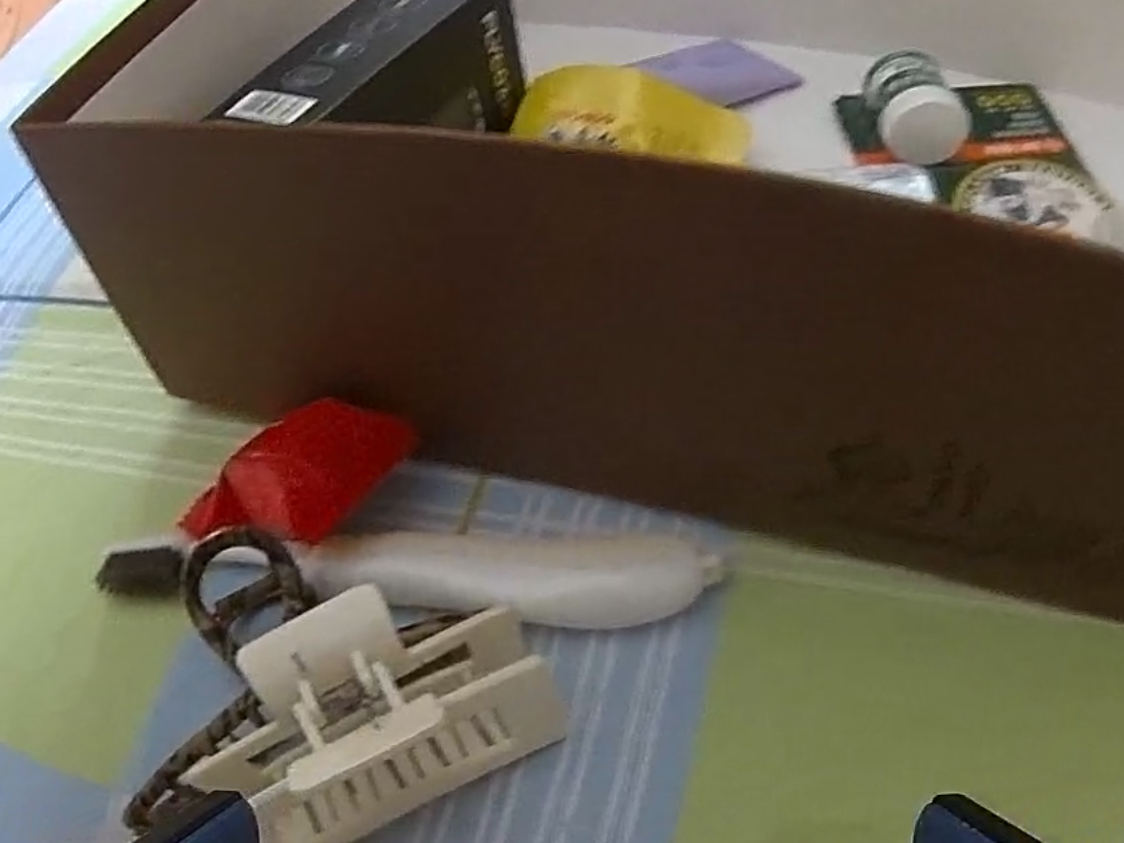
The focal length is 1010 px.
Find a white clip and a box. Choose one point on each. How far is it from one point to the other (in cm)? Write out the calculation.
White clip: at (377, 725), depth ≈ 21.4 cm
Box: at (839, 369), depth ≈ 19.9 cm
Difference across the image ≈ 12.3 cm
Depth difference = 21.4 - 19.9 = 1.5 cm
Total distance = √(difference across the image² + depth difference²) = √(12.3² + 1.5²) = 12.4 cm
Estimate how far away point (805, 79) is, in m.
0.37
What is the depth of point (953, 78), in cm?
36.0
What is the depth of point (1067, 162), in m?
0.33
